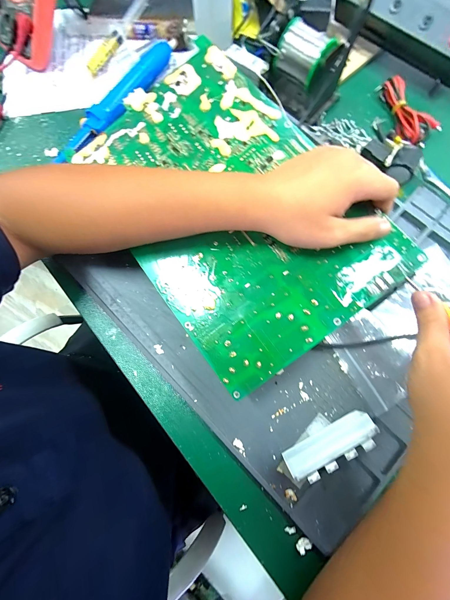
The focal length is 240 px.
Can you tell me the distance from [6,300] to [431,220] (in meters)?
1.475

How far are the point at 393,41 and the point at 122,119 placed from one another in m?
0.375

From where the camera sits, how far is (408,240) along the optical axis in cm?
21.5

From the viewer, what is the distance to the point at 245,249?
0.782 ft

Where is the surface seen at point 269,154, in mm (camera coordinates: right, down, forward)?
(46, -151, 244)

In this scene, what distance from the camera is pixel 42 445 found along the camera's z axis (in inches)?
8.06

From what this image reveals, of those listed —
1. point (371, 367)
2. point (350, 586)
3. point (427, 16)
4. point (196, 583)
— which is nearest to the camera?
point (350, 586)

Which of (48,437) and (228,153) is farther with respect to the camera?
(228,153)

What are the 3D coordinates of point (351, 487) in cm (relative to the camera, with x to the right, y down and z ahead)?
(12.4, 18.4, 23.1)

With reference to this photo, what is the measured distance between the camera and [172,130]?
0.875 ft

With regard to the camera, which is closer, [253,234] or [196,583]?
[253,234]

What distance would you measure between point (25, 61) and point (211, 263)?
0.444 meters

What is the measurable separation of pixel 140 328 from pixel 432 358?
0.901 feet

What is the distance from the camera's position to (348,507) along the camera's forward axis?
22.8 cm

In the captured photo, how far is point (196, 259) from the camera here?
0.801ft

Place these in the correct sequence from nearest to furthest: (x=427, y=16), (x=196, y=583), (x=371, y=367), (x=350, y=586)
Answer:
(x=350, y=586), (x=371, y=367), (x=427, y=16), (x=196, y=583)

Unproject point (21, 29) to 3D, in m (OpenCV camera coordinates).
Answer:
(-0.284, -0.376, 0.328)

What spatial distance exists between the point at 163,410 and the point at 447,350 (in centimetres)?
26.1

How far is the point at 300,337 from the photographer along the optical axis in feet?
0.724

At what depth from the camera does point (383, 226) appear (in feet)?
0.675

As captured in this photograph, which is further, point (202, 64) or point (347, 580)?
point (202, 64)

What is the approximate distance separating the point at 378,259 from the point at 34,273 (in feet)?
4.434

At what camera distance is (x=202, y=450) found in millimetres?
245
